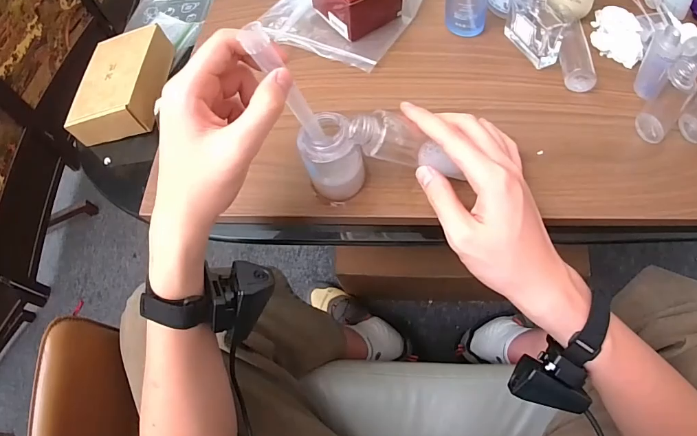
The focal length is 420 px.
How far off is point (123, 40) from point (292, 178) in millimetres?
352

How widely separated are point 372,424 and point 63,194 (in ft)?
4.286

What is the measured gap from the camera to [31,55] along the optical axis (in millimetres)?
1030

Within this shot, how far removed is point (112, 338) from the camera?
0.450 meters

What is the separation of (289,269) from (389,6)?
749mm

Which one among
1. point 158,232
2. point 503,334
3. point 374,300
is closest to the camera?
point 158,232

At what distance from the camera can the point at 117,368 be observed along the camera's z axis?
43.7 centimetres

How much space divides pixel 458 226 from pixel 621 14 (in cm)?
38.4

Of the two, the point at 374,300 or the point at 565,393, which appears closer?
the point at 565,393

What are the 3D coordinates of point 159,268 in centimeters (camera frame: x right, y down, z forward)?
(-13.5, 3.6, 27.9)

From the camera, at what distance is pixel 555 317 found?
0.931 feet

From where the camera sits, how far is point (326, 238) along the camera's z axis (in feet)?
1.676

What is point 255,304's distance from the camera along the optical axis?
1.034ft

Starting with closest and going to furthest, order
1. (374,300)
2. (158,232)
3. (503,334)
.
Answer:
(158,232) → (503,334) → (374,300)

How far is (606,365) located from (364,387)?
360 millimetres

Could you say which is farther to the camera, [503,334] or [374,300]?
[374,300]

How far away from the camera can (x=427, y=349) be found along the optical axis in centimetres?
88.8

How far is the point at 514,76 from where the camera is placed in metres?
0.420

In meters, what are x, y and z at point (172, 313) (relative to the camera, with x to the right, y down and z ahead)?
(-0.128, 0.070, 0.284)

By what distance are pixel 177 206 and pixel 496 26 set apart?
16.52 inches

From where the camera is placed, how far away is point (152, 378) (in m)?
0.313

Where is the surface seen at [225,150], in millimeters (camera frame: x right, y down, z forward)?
(-74, -41, 244)

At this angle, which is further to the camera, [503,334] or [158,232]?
[503,334]
